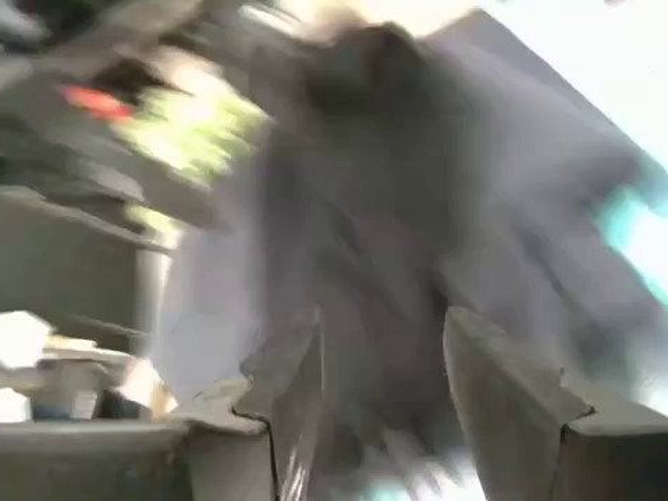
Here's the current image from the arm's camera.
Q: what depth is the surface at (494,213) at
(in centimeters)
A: Somewhere near 20 cm.
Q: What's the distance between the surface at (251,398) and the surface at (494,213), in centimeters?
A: Just about 17 cm.
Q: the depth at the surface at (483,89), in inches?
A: I'd estimate 9 in.
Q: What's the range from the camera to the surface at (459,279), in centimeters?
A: Roughly 20 cm.
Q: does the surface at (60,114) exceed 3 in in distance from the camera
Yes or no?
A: yes
